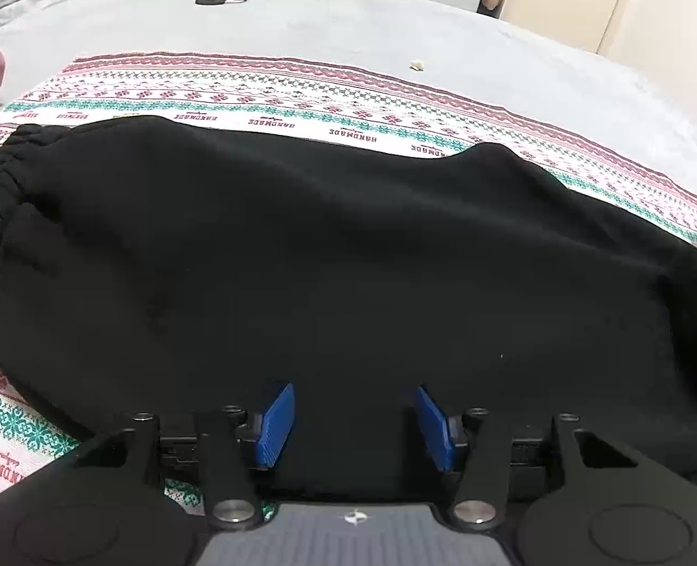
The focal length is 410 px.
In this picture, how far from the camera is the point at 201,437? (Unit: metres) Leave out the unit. 0.086
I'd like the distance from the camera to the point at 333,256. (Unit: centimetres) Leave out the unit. 19.6
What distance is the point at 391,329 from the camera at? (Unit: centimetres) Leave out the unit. 18.0
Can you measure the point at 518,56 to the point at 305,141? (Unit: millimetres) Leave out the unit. 668
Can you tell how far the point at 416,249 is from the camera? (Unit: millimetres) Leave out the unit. 207
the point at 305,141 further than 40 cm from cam no
